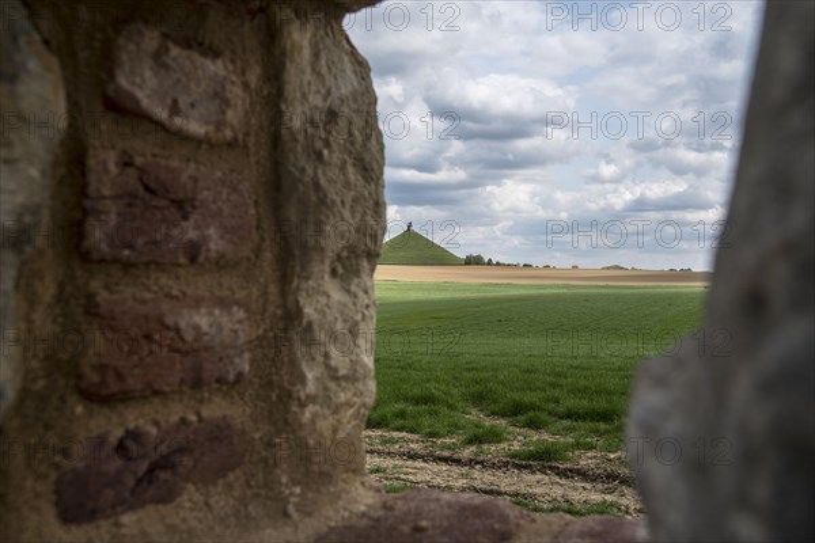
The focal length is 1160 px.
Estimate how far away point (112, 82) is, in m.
0.697
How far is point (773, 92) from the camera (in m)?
0.571
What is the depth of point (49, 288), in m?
0.688
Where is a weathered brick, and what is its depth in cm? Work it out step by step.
Location: (146, 467)
Edges: (56, 496), (245, 435)
Size in the image = sqrt((245 - 56)^2 + (496 - 435)^2) = 199 px
Physical size ≈ 12.0 cm
Depth = focal length * physical size / size in the image = 1160 * 12.0 / 199 = 69.9 cm
